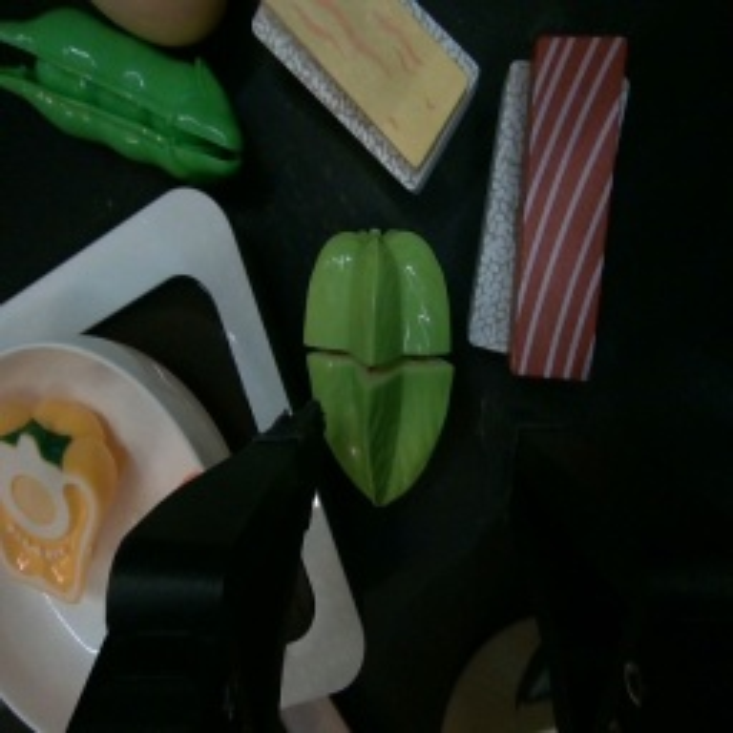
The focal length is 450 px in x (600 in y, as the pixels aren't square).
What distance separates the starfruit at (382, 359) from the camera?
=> 0.141 metres or so.
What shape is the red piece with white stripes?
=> A long, flat rectangle
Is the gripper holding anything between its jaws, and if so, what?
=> No, the gripper's jaws are open and not gripping anything.
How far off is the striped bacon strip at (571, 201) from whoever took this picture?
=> It's roughly 0.134 metres from the lens.
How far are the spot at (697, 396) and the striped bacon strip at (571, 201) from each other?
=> About 0.076 metres, straight-line.
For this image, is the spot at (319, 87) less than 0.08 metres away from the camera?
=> no
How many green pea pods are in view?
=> One
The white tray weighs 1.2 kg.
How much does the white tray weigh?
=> The white tray weighs 1.2 kg.
